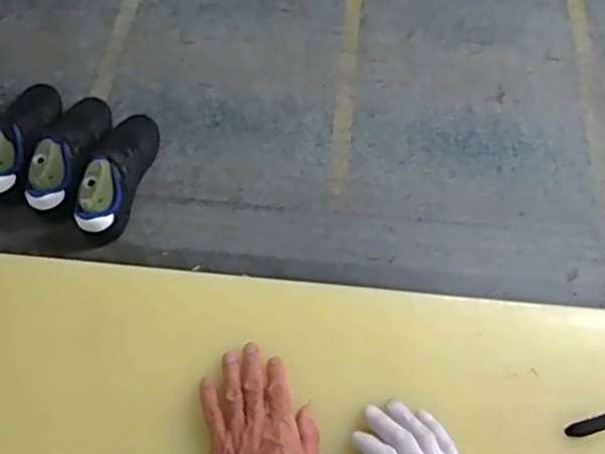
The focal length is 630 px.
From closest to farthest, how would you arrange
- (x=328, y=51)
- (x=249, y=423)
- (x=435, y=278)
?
(x=249, y=423)
(x=435, y=278)
(x=328, y=51)

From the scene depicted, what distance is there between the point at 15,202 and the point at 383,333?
1.702 feet

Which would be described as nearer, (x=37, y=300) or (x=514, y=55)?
(x=37, y=300)

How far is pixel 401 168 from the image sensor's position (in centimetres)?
85.0

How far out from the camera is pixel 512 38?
0.974 meters

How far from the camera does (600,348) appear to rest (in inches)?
25.51

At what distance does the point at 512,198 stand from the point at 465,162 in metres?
0.080

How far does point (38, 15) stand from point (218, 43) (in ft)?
0.944

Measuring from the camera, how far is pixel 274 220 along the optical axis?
80.7 cm

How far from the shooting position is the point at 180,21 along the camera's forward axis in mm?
985

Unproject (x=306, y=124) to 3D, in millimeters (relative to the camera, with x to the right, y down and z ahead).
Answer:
(5, -142, 888)

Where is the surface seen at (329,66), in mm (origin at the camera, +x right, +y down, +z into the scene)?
(39, -235, 942)

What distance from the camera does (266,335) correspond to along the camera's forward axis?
696 millimetres

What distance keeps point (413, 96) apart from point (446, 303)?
0.364m

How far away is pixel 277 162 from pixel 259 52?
8.12 inches

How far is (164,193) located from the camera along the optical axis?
32.54 inches

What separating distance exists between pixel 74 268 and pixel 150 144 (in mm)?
207

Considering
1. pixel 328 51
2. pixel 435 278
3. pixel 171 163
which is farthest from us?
pixel 328 51

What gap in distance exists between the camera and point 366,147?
0.869 m

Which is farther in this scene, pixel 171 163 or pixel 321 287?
pixel 171 163

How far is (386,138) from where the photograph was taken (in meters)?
0.875

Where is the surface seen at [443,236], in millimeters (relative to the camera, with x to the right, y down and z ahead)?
(178, 12, 798)

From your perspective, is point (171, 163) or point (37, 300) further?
point (171, 163)
